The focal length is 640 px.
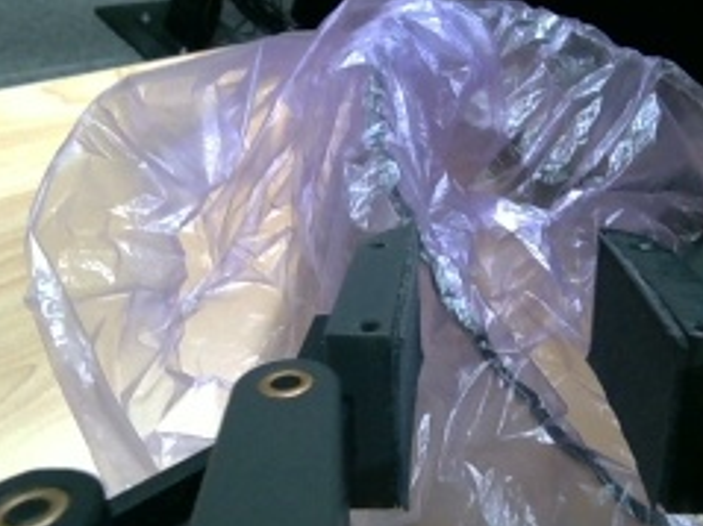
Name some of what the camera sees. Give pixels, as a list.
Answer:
- purple film (498, 321)

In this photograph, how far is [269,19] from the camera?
67.63 inches

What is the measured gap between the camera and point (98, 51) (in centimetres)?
158.1

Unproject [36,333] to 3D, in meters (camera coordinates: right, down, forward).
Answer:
(-0.158, 0.036, 0.355)

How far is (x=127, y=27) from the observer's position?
165.1 centimetres

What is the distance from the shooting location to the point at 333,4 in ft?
5.024

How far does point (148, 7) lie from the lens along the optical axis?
1729 mm

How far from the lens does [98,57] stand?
61.62 inches

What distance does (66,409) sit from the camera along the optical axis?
0.335 metres

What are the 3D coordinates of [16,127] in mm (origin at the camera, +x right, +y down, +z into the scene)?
(-209, -86, 439)

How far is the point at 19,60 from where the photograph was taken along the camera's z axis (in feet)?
4.796
